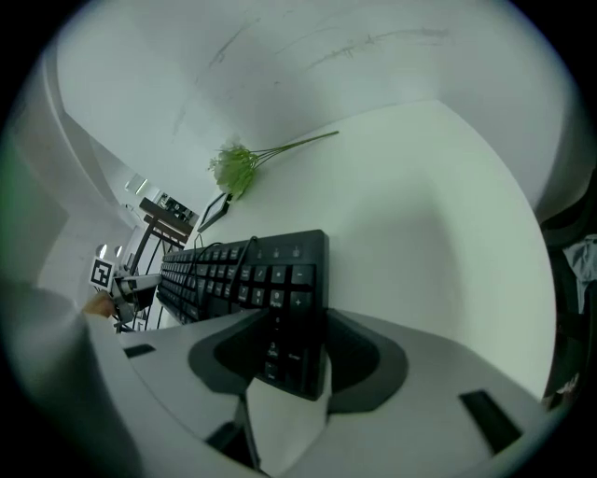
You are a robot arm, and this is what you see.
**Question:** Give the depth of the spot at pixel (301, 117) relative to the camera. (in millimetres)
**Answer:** 274 mm

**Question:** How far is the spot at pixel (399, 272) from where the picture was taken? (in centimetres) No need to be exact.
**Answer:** 10 cm

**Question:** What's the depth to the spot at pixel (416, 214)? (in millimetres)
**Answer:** 106 mm

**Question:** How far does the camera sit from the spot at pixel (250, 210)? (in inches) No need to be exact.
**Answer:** 11 in

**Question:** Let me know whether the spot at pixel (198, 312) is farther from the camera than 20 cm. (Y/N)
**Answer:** N

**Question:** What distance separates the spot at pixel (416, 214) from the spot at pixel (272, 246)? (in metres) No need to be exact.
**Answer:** 0.14 m

